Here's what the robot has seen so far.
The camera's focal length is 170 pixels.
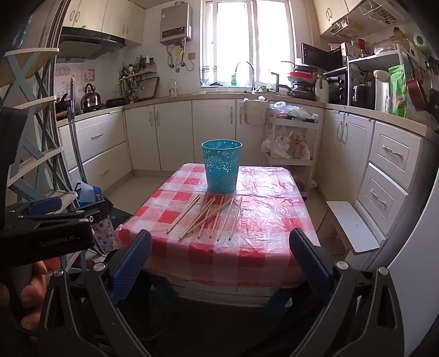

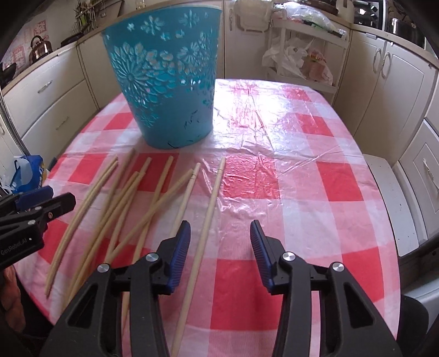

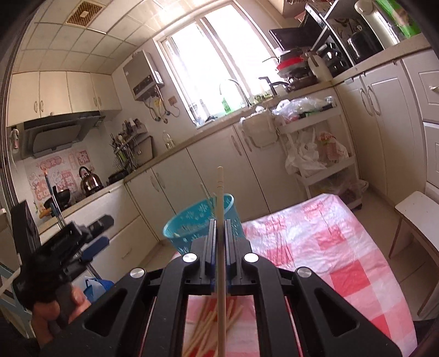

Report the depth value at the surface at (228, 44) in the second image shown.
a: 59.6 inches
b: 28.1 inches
b
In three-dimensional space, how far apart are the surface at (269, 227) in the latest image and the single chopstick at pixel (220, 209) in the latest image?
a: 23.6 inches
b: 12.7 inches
b
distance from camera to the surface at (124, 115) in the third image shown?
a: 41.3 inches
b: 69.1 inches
b
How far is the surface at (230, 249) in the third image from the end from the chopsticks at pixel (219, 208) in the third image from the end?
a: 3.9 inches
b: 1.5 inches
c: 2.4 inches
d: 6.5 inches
d
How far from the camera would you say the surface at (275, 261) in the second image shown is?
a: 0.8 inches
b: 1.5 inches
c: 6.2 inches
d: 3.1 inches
d
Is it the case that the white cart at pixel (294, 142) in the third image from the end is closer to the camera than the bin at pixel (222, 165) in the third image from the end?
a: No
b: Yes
a
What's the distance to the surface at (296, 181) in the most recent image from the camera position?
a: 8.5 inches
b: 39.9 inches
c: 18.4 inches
b
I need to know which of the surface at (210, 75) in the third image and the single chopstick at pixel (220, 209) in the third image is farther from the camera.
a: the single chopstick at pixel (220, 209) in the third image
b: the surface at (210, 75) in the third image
b
